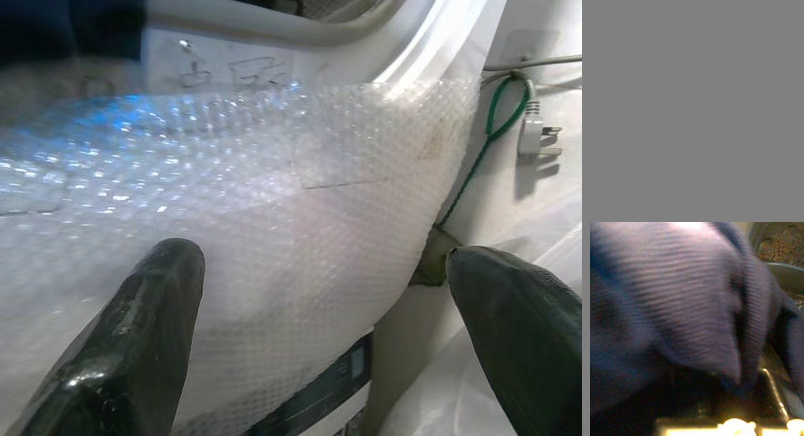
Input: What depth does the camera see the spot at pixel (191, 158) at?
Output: ~21.3 centimetres.
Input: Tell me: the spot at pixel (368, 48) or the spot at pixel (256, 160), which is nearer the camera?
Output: The spot at pixel (256, 160).
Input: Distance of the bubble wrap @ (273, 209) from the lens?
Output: ~24.5 centimetres.
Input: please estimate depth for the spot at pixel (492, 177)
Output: ~48.1 centimetres.
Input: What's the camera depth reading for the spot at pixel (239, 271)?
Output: ~24.5 centimetres.
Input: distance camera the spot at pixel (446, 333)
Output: ~53.9 centimetres.
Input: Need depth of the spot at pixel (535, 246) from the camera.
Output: ~42.3 centimetres.
